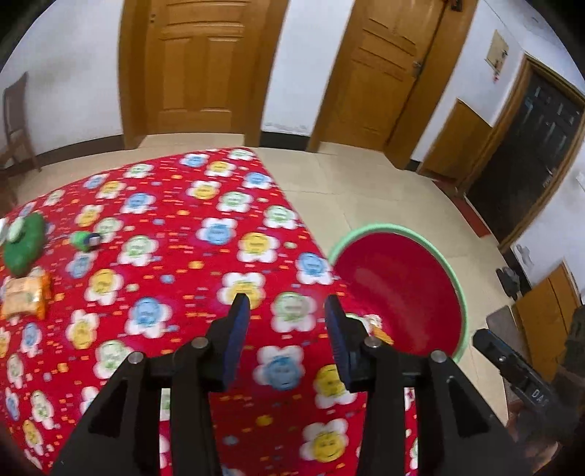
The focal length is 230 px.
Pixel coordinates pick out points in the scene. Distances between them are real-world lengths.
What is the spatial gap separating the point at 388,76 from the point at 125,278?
2.017 m

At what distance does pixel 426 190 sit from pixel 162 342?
2124 millimetres

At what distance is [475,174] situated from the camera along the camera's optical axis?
1.801 meters

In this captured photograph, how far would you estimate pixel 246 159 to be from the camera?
1.059ft

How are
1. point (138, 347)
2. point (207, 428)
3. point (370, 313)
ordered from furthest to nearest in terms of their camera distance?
point (370, 313), point (138, 347), point (207, 428)

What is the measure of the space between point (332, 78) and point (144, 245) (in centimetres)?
145.0

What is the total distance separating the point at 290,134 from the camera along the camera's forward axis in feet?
4.670

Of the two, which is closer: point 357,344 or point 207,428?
point 207,428

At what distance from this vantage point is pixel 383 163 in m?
1.780

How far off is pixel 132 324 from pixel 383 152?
2.296 m

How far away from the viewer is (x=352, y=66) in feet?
4.004

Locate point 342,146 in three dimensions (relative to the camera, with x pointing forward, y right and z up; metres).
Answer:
(1.764, 0.444, 0.816)

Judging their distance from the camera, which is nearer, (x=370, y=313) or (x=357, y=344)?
(x=357, y=344)

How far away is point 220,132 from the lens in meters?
1.477

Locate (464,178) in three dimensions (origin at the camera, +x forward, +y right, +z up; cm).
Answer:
(192.4, 198.9, 72.4)

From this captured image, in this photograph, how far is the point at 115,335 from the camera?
13.2 centimetres

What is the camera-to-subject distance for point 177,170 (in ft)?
0.910
